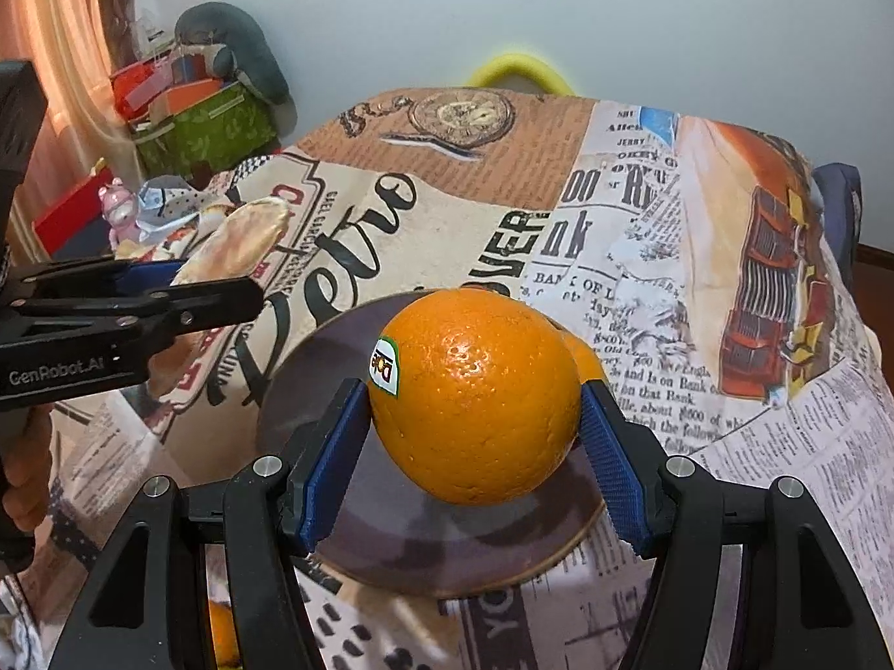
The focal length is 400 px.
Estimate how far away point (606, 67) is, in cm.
100.1
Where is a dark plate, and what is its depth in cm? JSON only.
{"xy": [396, 537], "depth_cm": 16.0}
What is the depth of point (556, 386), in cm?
9.8
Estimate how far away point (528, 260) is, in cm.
31.0
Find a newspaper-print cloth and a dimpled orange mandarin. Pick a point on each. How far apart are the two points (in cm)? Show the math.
Newspaper-print cloth: at (664, 235), depth: about 30.2 cm
Dimpled orange mandarin: at (483, 416), depth: about 9.2 cm
Difference in the image plane: about 17.3 cm
Depth difference = 30.2 - 9.2 = 21.0 cm
Straight-line distance = sqrt(difference in the image plane^2 + depth difference^2) = sqrt(17.3^2 + 21.0^2) = 27.2 cm
